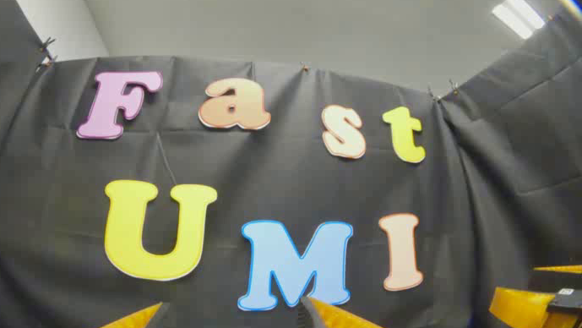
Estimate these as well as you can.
The distance between the camera and the surface at <287, 29> comes out to 217.0 centimeters.
Of the surface at <353, 181> and the surface at <311, 254>, the one with the larger depth is the surface at <353, 181>.
By my estimate, the surface at <368, 4> is 186.6 centimeters from the camera.
A straight line from the surface at <353, 181> to the surface at <368, 4> would be 192.1 centimeters long.
The distance of the surface at <311, 254> from the surface at <55, 292> is about 79.9 centimeters.
